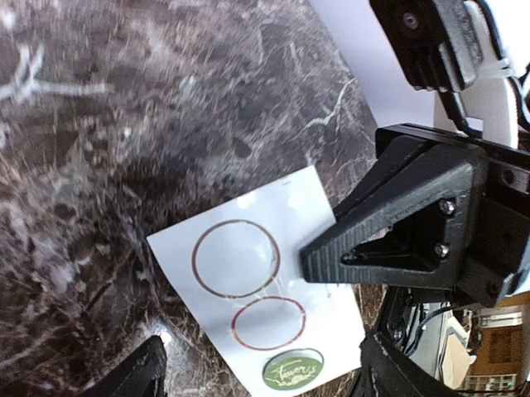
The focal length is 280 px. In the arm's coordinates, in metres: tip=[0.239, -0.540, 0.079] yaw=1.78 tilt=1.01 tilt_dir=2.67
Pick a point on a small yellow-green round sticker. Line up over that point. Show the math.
Small yellow-green round sticker: at (293, 368)
Where the gripper would land: (222, 340)
Error right in the picture ≈ 0.035 m
Error up in the picture ≈ -0.019 m
Picture right, in the arm's axes = (cos(yaw), sin(yaw)) = (cos(1.78), sin(1.78)) = (-0.208, 0.978)
Picture up, in the arm's axes = (-sin(yaw), cos(yaw)) = (-0.978, -0.208)
Move = error right × picture right + error up × picture up = 0.035 × (-0.208, 0.978) + (-0.019) × (-0.978, -0.208) = (0.011, 0.038) m
Goal = tip + move = (0.239, -0.540) + (0.011, 0.038) = (0.250, -0.502) m
Length of the move = √(0.011² + 0.038²) = 0.040 m
Lined up already (within 0.02 m)? 0.040 ≥ 0.02, so no
